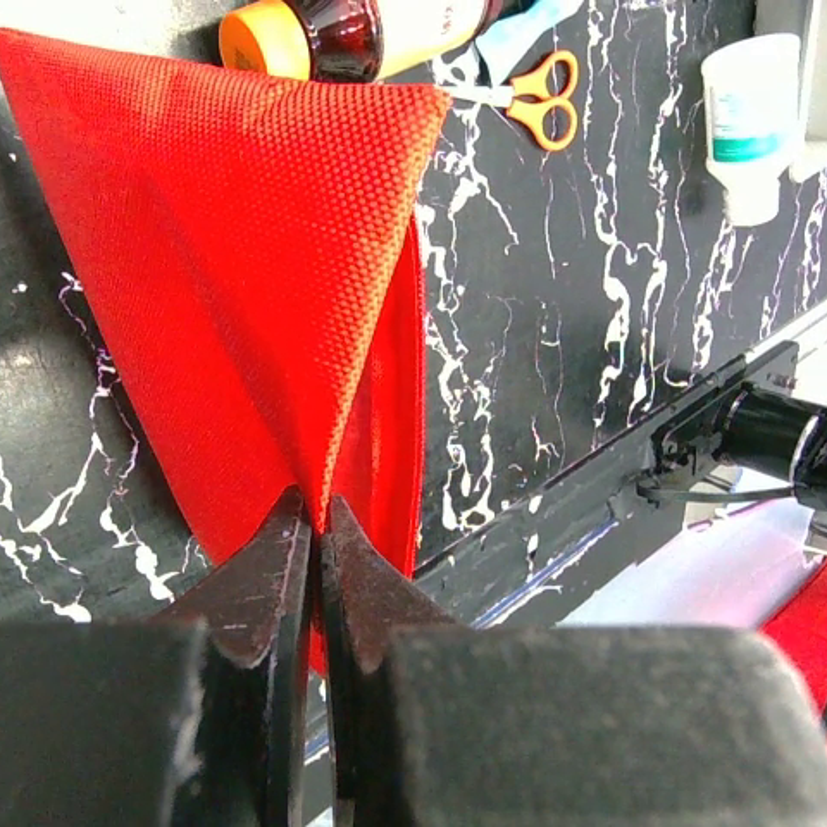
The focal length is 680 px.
Measured from the camera, the farther of the white bottle at (752, 78) and the amber pill bottle at (357, 42) is the white bottle.
At its longest, the white bottle at (752, 78) measures roughly 10 cm.
